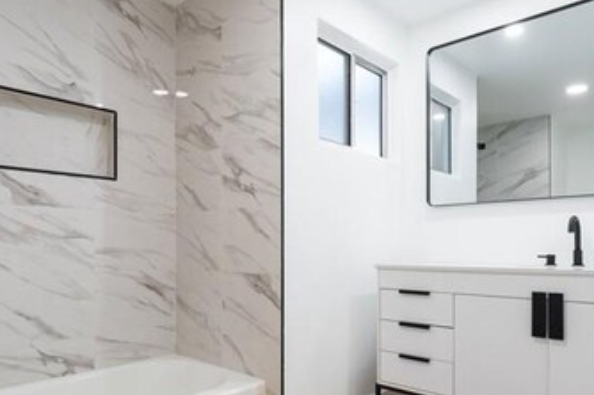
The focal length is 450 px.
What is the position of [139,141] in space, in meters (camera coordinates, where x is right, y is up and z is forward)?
(-0.90, 0.30, 2.67)

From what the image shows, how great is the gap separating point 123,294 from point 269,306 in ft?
2.97

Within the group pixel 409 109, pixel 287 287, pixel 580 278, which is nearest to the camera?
pixel 580 278

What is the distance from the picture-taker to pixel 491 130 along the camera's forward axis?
265cm

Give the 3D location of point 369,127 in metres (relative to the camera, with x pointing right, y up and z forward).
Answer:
(0.46, 0.42, 2.93)

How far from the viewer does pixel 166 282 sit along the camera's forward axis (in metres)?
2.69

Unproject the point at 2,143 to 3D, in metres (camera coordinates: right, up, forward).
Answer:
(-1.39, 0.24, 2.21)

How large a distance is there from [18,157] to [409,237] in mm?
2219

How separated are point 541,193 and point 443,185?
1.86 ft

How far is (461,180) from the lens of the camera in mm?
2736

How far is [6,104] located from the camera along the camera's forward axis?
7.37 feet

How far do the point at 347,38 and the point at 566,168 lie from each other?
1355 millimetres

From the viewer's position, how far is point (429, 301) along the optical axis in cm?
220

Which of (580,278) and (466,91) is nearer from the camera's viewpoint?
(580,278)

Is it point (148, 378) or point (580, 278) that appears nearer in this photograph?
point (580, 278)

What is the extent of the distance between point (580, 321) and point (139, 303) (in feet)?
7.20

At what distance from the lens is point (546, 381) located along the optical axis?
181 cm

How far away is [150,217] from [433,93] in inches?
74.2

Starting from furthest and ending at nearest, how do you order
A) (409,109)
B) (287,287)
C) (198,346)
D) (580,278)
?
(409,109), (198,346), (287,287), (580,278)

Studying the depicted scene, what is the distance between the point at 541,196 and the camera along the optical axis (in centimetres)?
240

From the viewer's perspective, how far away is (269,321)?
2.15 m

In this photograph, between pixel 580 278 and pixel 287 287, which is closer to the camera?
pixel 580 278

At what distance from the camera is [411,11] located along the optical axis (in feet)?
9.48
